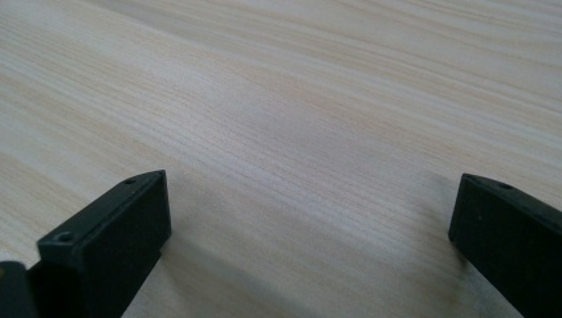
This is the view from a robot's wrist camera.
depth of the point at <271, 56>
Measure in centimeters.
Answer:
About 14 centimeters from the camera.
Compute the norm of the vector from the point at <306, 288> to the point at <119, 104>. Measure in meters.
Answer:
They're about 0.11 meters apart.
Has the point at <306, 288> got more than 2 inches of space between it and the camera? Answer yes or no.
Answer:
Yes
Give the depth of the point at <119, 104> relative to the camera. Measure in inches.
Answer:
That's 5 inches.
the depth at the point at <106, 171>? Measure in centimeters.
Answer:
Roughly 11 centimeters from the viewpoint.
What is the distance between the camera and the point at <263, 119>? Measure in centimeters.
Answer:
Looks like 12 centimeters.
